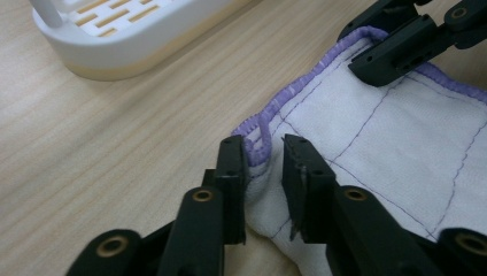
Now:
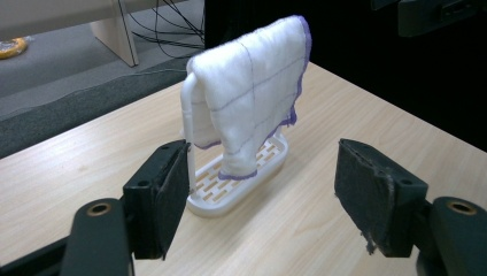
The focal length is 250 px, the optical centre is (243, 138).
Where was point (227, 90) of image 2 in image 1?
out of view
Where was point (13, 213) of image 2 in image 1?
out of view
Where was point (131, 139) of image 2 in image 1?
out of view
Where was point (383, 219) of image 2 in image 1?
on the gripper
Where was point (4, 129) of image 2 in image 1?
out of view
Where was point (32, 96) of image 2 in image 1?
out of view
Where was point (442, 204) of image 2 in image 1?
on the gripper
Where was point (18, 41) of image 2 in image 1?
out of view
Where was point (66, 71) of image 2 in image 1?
out of view
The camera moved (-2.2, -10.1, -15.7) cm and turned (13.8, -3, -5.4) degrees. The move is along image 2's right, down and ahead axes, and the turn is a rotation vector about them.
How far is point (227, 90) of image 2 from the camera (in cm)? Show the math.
In image 1: out of view, so can't triangulate
Depth by eye ~ 18.4 cm
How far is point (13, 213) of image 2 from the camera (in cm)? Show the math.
In image 1: out of view, so can't triangulate
Depth by eye ~ 28.5 cm
